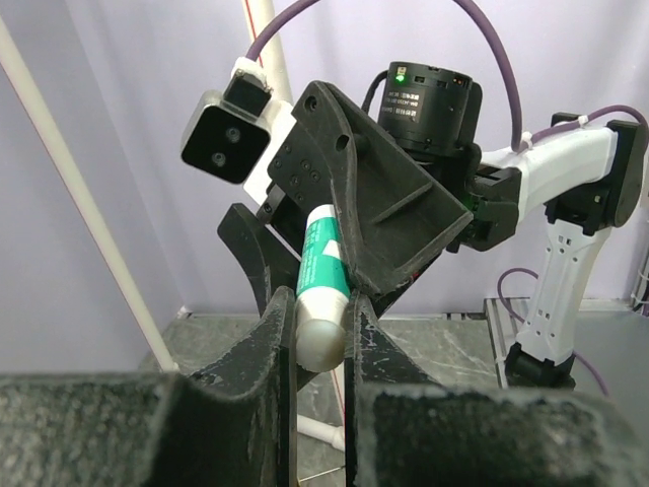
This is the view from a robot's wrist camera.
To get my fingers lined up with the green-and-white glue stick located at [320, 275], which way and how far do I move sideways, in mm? The TCP must translate sideways to align with the green-and-white glue stick located at [320, 275], by 2 millimeters to the left.
